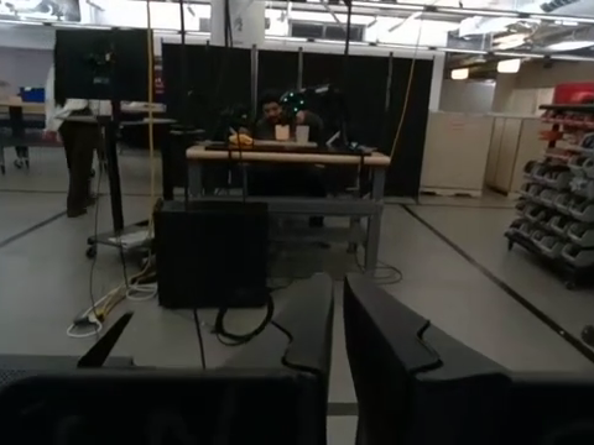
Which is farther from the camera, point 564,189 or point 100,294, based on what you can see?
point 564,189

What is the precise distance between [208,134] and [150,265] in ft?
3.122

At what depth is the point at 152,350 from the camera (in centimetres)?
176.4

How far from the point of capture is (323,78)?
14.113 ft

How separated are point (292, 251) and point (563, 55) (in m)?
4.398

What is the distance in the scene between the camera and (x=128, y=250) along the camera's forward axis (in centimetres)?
269.4

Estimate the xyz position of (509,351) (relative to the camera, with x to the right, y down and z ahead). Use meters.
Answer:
(1.006, 0.613, 1.855)

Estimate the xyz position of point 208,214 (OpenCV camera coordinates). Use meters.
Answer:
(-0.463, -0.042, 2.118)

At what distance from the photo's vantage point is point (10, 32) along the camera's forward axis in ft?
14.688

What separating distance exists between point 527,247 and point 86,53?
3439 millimetres

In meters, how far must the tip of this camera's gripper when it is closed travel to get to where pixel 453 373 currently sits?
0.054

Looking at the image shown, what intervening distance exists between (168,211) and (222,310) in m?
0.584

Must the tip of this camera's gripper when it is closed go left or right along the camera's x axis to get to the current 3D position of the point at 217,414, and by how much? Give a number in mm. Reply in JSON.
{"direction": "left", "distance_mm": 20}

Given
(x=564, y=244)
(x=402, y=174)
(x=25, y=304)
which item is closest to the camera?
(x=25, y=304)

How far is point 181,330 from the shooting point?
1923 millimetres

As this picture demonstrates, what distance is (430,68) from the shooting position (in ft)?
14.687

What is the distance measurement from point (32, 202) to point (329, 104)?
281.1 cm

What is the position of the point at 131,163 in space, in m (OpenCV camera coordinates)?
(-1.772, -0.630, 4.343)

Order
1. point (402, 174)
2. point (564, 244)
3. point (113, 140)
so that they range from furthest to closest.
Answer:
point (402, 174)
point (564, 244)
point (113, 140)

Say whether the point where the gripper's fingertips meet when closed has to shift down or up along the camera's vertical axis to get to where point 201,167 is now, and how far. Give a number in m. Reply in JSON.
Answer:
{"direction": "up", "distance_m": 0.342}

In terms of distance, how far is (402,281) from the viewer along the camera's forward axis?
8.335 ft

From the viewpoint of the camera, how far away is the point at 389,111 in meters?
4.534

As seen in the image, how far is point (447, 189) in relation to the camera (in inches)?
191.09

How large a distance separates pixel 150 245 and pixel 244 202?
798 mm

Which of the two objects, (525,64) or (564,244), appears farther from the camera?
(525,64)

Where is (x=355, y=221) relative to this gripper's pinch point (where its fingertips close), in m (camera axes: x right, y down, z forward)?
(0.445, -0.024, 2.998)

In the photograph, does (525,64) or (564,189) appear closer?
(564,189)
